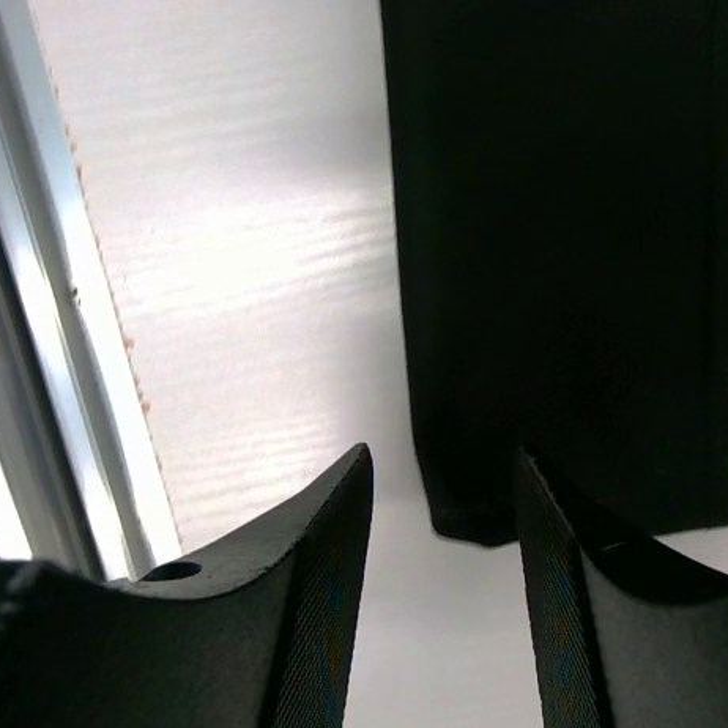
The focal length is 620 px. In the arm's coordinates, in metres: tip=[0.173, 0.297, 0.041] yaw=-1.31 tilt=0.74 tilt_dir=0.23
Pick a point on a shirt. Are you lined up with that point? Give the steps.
Shirt: pixel (648, 237)
Going straight down, the gripper lands at: (434, 424)
Offset right in the picture: about 0.056 m
Offset up in the picture: about 0.049 m
Picture right, in the arm's axes = (cos(yaw), sin(yaw)) = (cos(-1.31), sin(-1.31)) = (0.258, -0.966)
Picture up, in the arm's axes = (-sin(yaw), cos(yaw)) = (0.966, 0.258)
Move = offset right * picture right + offset up * picture up = 0.056 * (0.258, -0.966) + 0.049 * (0.966, 0.258) = (0.062, -0.041) m
New position = tip + move = (0.173, 0.297) + (0.062, -0.041) = (0.235, 0.256) m
Distance to move = sqrt(0.062^2 + (-0.041)^2) = 0.074 m
Lined up (within 0.02 m)? 0.074 >= 0.02, so no
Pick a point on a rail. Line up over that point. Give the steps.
Rail: pixel (2, 315)
Going straight down, the gripper lands at: (434, 424)
Offset right in the picture: about -0.122 m
Offset up in the picture: about 0.029 m
Picture right, in the arm's axes = (cos(yaw), sin(yaw)) = (cos(-1.31), sin(-1.31)) = (0.258, -0.966)
Picture up, in the arm's axes = (-sin(yaw), cos(yaw)) = (0.966, 0.258)
Move = offset right * picture right + offset up * picture up = -0.122 * (0.258, -0.966) + 0.029 * (0.966, 0.258) = (-0.003, 0.125) m
New position = tip + move = (0.173, 0.297) + (-0.003, 0.125) = (0.170, 0.422) m
Distance to move = sqrt((-0.003)^2 + 0.125^2) = 0.125 m
Lined up before moving (within 0.02 m)? 0.125 >= 0.02, so no
